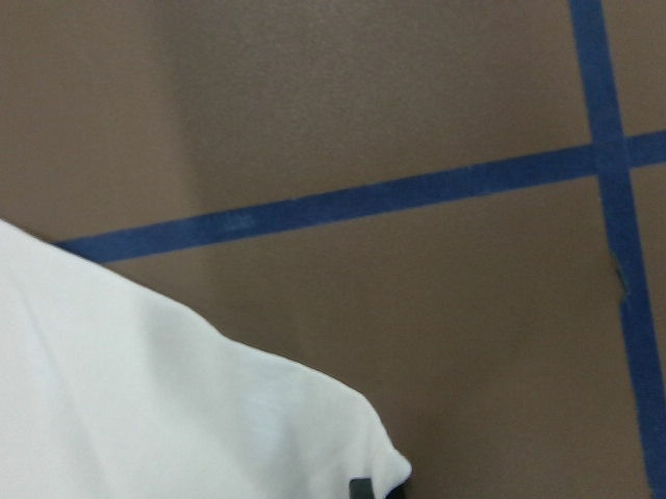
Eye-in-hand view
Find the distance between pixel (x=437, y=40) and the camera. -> about 0.156 metres
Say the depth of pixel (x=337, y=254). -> about 0.161 metres
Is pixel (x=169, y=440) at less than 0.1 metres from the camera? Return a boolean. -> false
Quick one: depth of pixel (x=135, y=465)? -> about 0.165 metres
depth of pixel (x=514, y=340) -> about 0.159 metres
